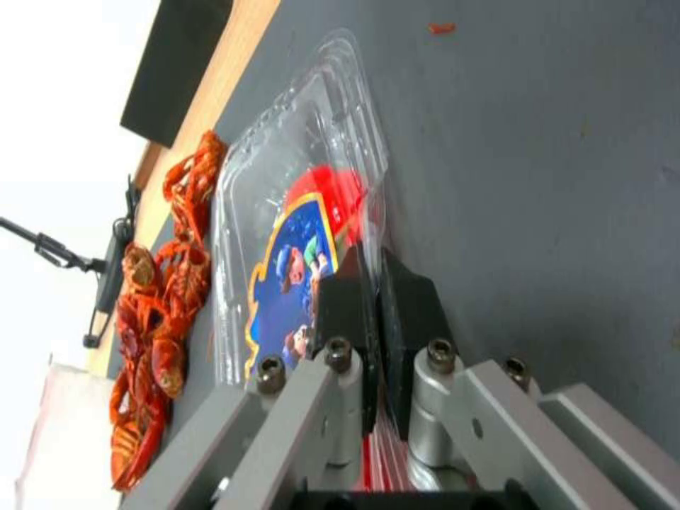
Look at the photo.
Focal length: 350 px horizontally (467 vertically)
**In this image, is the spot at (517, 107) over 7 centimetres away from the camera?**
Yes

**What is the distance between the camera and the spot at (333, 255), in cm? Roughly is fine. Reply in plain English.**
That's 15 centimetres.

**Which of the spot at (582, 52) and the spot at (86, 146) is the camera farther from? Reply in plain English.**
That's the spot at (86, 146).

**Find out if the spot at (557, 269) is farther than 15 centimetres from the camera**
No

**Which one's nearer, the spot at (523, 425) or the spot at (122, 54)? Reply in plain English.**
The spot at (523, 425) sits closer.

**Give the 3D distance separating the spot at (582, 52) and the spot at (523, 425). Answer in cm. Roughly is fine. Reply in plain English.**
It's about 9 centimetres.

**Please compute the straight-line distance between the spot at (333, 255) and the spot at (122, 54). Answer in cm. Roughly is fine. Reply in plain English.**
Looks like 62 centimetres.

